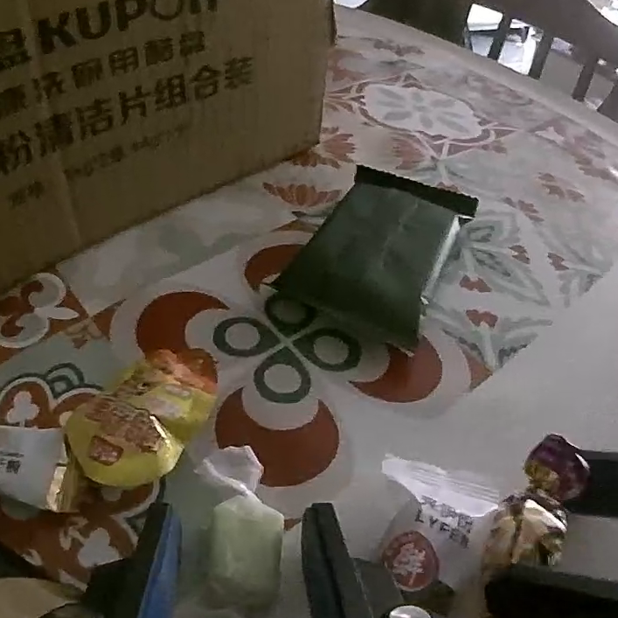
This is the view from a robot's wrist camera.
Q1. To carry something from the yellow snack pouch over to the dark green packet at column 370, row 267, which direction in the camera image does the arm travel, right or left?
A1. right

Q2. Cutting a strip off one side of this photo to lose the yellow snack pouch but keep the dark green packet at column 370, row 267, which side should I cut, left or right?
A2. left

Q3. Suppose the gripper picks items starting from the bottom of the frame and working up. Which of the yellow snack pouch or the dark green packet at column 370, row 267 does it pick second?
A3. the dark green packet

